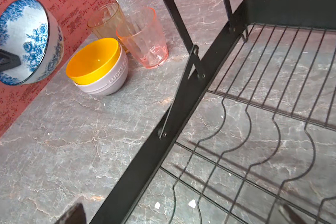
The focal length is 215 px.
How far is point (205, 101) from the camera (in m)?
0.34
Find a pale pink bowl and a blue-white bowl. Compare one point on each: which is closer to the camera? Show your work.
Pale pink bowl: pixel (111, 81), depth ≈ 39.9 cm
Blue-white bowl: pixel (22, 38), depth ≈ 33.4 cm
Comparison: 33.4 < 39.9
Answer: blue-white bowl
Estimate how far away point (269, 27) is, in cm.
38.2
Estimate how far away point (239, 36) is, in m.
0.36
